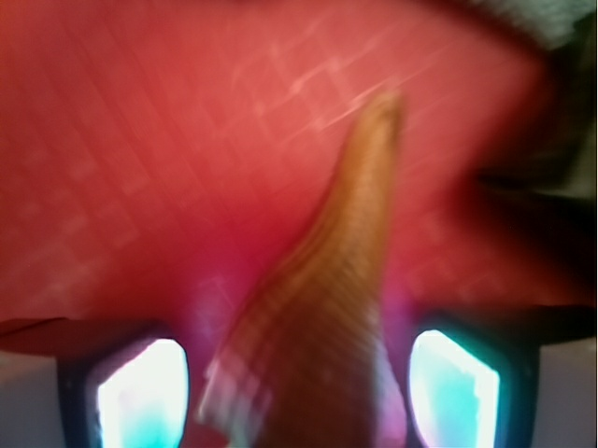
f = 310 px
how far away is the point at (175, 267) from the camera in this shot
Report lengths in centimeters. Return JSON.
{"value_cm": 7}
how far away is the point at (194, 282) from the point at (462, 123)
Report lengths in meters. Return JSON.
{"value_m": 0.07}
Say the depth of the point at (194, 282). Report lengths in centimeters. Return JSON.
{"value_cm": 7}
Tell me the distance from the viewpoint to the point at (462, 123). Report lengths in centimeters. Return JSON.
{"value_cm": 6}
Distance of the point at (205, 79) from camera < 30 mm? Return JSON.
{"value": false}
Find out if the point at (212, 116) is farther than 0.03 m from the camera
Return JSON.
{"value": true}
